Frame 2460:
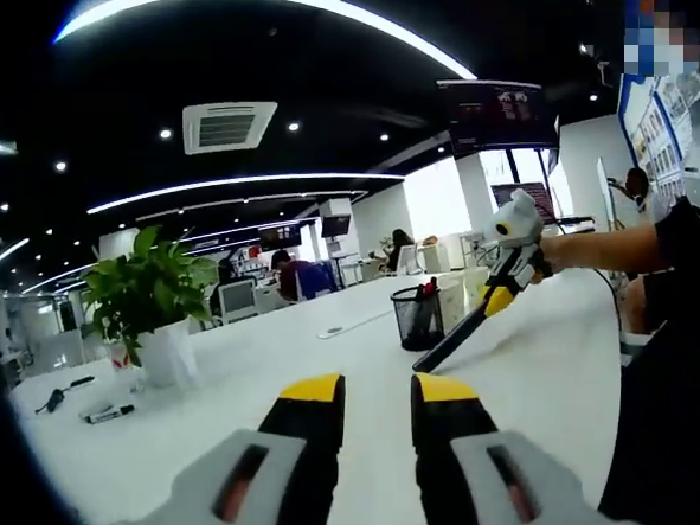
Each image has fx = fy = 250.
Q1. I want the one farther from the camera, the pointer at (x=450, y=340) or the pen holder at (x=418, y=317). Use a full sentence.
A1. Of the pointer at (x=450, y=340) and the pen holder at (x=418, y=317), the camera is farther from the pen holder.

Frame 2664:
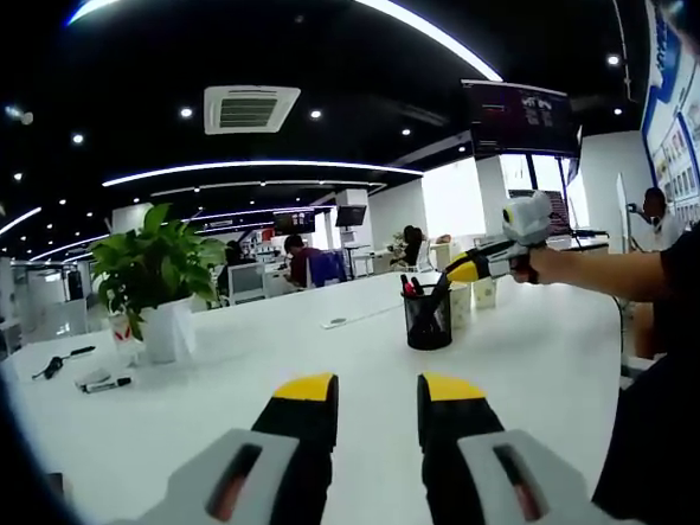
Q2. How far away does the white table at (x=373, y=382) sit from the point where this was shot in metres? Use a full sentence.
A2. Seen from the camera, the white table at (x=373, y=382) lies at a depth of 0.32 m.

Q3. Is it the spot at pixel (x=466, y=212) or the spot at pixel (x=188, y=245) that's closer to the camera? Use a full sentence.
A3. Of the spot at pixel (x=466, y=212) and the spot at pixel (x=188, y=245), the shallower in depth is the spot at pixel (x=188, y=245).

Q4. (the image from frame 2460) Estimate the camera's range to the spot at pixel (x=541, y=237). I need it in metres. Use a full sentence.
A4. Measured from the camera, the spot at pixel (x=541, y=237) is 0.31 m away.

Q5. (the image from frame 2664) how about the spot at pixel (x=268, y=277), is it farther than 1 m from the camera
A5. Yes.

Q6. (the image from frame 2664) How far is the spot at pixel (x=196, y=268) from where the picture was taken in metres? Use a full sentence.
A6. The spot at pixel (x=196, y=268) is at a depth of 0.46 m.

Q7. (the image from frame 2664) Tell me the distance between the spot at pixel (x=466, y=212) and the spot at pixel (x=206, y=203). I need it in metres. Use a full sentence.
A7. Measured point to point, the spot at pixel (x=466, y=212) and the spot at pixel (x=206, y=203) are 6.28 m apart.

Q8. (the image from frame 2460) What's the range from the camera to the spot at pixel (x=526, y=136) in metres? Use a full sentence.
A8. Along the camera's viewing axis, the spot at pixel (x=526, y=136) is 0.82 m out.

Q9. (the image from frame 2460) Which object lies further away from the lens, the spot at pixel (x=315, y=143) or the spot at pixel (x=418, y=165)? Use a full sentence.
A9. Out of the spot at pixel (x=315, y=143) and the spot at pixel (x=418, y=165), the one further from the camera is the spot at pixel (x=418, y=165).

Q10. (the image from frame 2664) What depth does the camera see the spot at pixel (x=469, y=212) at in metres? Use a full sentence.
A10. The picture puts the spot at pixel (x=469, y=212) at a depth of 4.65 m.

